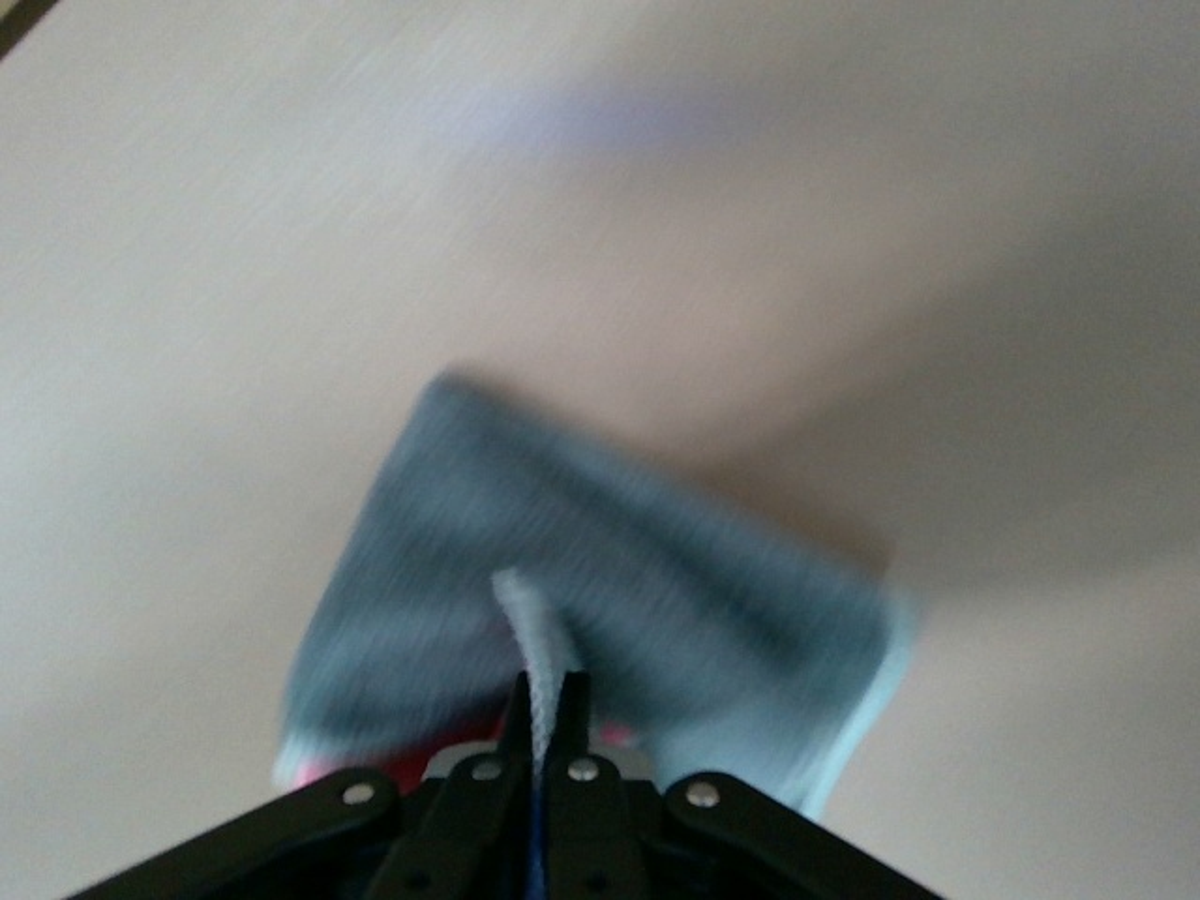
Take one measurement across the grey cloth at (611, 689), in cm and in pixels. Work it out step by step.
Real size ≈ 13.4 cm
Endpoints: (340, 564), (827, 789)
Apparent size = √((827 − 340)² + (789 − 564)²) = 536 px
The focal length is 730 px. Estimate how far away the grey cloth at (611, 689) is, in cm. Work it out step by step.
Distance = focal length × real size / apparent size = 730 × 13.4 / 536 = 18.2 cm
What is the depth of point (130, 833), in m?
0.25
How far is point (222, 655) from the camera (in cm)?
20.9
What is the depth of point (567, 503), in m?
0.16
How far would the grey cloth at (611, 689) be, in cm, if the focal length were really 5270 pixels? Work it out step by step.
Distance = focal length × real size / apparent size = 5270 × 13.4 / 536 = 131.8 cm
